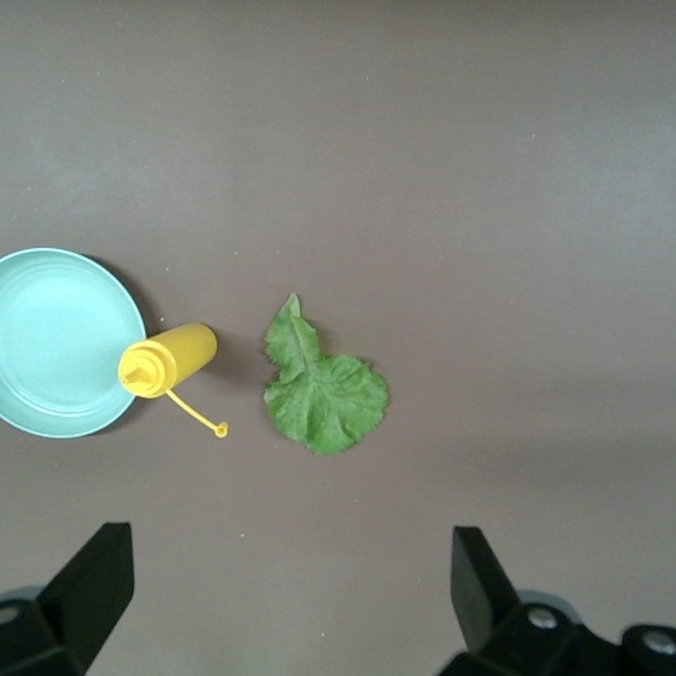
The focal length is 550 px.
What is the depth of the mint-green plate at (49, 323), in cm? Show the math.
Real span ~ 19.7 cm
Edges: (32, 432), (66, 251)
Apparent span = sqrt((66 - 32)**2 + (432 - 251)**2) = 184 px
Depth = focal length * real span / apparent span = 550 * 19.7 / 184 = 58.9 cm
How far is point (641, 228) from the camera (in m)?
0.541
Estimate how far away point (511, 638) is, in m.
0.099
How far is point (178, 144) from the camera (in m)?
0.545
